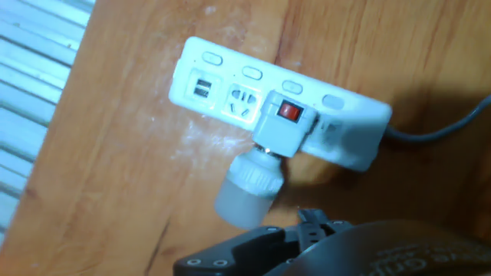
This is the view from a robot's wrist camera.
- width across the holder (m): 0.041
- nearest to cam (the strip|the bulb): bulb
